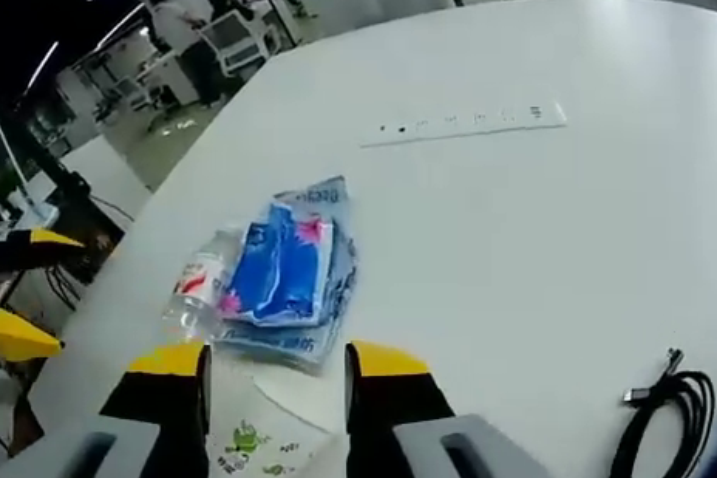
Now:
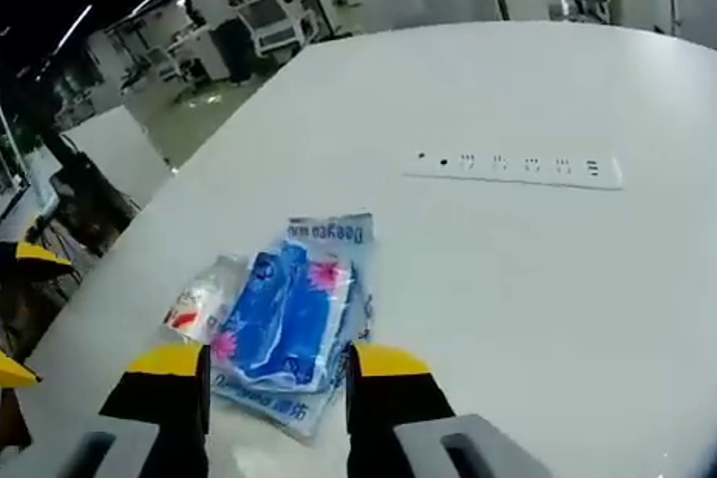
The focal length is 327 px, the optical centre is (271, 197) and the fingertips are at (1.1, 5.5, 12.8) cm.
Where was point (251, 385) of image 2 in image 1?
[259, 324]
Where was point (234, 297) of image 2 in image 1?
[233, 265]
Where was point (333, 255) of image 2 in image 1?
[315, 213]
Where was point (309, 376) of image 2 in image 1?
[310, 312]
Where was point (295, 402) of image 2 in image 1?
[302, 338]
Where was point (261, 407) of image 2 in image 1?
[272, 347]
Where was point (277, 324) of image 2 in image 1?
[275, 271]
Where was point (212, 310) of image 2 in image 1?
[215, 274]
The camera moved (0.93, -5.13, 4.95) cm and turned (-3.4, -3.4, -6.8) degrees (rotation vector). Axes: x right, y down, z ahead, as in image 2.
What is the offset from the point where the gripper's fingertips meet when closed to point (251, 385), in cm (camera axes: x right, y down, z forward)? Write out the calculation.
Same point in image 1: (259, 324)
Lens distortion: too large to triangulate
Depth by eye ≈ 21.7 cm
Right of the camera ≈ -1.5 cm
Down from the camera ≈ 14.3 cm
Offset = (right, down, depth) − fingertips = (-1.5, 14.3, 21.7) − (1.1, 5.5, 12.8) = (-2.6, 8.8, 8.9) cm
Is that point where the fingertips would close? no
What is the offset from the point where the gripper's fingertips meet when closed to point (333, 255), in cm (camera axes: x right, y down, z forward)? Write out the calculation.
Same point in image 1: (315, 213)
Lens distortion: small
With the camera's turn undone = (315, 213) rotated by (3.4, 3.4, 6.8) degrees = (334, 200)
Disparity in y = 200 − 255 = -55 px
Pixels from centre = 200 − 197 = 3 px
Depth = (focal length × move down − pixels from centre × move ahead) ÷ disparity = (327 × (-5.13) − 3 × 4.95) ÷ (-55) = (-1677.51 − 14.85) ÷ (-55) = -1692.36 ÷ (-55) = 30.8 cm
Right of the camera ≈ 5.9 cm
Down from the camera ≈ 5.6 cm
Offset = (right, down, depth) − fingertips = (5.9, 5.6, 30.8) − (1.1, 5.5, 12.8) = (4.8, 0.1, 18.0) cm
Is that point where the fingertips would close? no
